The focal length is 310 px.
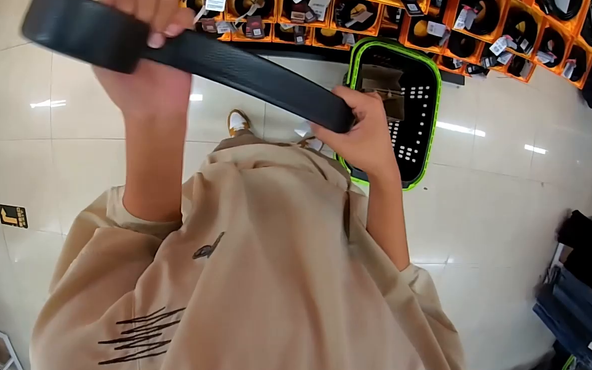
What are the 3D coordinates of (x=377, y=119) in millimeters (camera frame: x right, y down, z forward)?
(92, -72, 330)

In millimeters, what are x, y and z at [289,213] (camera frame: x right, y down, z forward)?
(-8, 37, 398)

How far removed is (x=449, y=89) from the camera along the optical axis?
59.41 inches

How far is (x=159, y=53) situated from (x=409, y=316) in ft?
1.236

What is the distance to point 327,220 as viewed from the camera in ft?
1.338

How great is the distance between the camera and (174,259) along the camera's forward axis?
0.885ft

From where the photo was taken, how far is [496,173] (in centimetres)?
158.1

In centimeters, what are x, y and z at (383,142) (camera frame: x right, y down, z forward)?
(10.2, -4.8, 34.5)

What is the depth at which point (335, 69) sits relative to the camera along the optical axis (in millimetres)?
1368

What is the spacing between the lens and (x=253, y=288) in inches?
9.75

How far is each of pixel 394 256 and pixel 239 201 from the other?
224 millimetres

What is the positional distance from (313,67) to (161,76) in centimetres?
125.3

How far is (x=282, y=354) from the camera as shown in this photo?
205mm

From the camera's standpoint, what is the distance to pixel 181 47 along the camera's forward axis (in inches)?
8.77

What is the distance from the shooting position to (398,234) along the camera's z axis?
1.324ft
